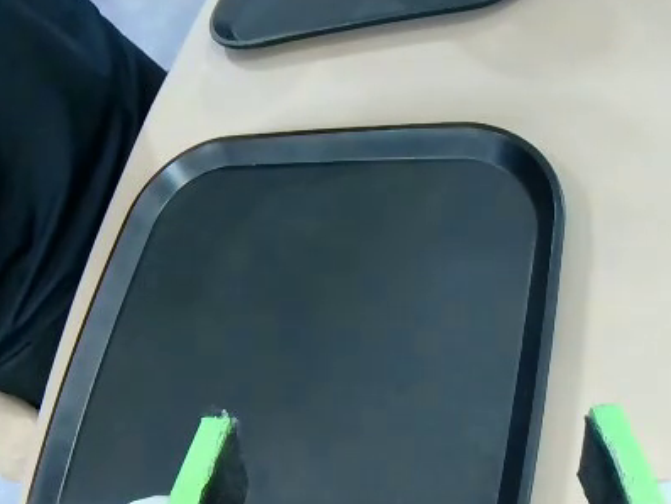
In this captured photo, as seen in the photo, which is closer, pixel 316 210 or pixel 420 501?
pixel 420 501

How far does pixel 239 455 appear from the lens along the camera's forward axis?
0.138m

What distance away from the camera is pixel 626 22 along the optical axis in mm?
320

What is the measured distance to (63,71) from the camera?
1.411ft

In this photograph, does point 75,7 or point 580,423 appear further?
point 75,7

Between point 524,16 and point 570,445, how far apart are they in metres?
0.262

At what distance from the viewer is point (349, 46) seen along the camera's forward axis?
1.318 feet

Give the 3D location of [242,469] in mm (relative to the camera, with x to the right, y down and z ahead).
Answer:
(-23, 51, 139)

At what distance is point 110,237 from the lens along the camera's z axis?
0.403 meters

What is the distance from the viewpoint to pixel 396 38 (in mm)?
387

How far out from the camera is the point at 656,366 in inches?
8.92

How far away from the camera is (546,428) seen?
0.769 ft

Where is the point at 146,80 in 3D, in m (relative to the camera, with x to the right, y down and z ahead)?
(-0.173, -0.153, 0.520)

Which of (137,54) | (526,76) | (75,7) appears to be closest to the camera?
(526,76)

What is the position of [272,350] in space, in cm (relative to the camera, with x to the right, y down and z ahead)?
(-3.2, 4.9, 30.2)

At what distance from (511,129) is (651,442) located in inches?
6.99

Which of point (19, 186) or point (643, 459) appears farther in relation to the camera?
point (19, 186)

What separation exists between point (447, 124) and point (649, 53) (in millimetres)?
127

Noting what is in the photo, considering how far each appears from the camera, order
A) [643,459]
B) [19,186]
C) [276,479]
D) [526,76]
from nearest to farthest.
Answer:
[643,459], [276,479], [526,76], [19,186]

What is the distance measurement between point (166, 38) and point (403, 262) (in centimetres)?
229.6

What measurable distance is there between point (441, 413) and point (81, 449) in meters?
0.211

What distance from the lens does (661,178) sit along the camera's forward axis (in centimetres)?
26.5

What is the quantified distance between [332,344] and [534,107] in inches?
6.59
